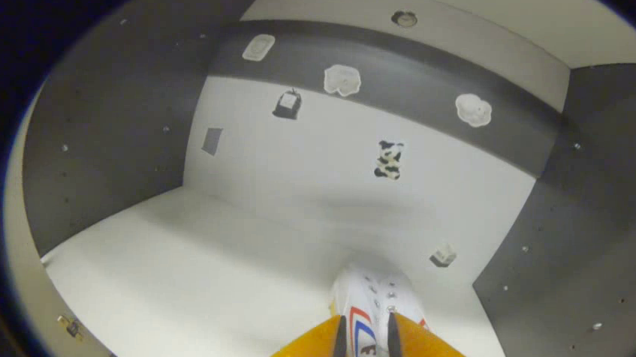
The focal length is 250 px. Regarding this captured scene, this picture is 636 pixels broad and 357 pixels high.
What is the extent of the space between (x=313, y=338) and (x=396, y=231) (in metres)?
0.225

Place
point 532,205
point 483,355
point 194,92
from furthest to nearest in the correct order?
point 194,92 > point 532,205 > point 483,355

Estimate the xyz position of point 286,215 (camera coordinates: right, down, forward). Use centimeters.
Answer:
(-4.4, 5.6, 32.7)

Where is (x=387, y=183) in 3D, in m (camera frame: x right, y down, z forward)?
(0.084, 0.006, 0.285)

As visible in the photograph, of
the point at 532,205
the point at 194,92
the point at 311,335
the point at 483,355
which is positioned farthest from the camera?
the point at 194,92

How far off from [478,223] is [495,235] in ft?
0.120

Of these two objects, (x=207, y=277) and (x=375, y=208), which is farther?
(x=375, y=208)

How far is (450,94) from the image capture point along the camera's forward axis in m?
0.244

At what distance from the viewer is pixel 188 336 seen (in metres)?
0.132

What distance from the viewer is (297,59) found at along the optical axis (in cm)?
27.9

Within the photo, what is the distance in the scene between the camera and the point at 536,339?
0.341 ft

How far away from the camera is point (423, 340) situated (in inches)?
3.35

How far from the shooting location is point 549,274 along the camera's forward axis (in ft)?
0.457

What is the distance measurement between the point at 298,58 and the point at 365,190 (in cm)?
21.3

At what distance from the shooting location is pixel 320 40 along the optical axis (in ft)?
0.877

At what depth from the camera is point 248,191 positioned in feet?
1.097

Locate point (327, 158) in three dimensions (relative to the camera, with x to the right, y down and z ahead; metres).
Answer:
(0.011, -0.028, 0.297)

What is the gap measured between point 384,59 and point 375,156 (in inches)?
5.46

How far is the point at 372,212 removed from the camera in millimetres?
297

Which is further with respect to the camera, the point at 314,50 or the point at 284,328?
the point at 314,50

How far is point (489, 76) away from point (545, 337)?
0.339m

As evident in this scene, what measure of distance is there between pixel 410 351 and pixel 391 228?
0.225 meters
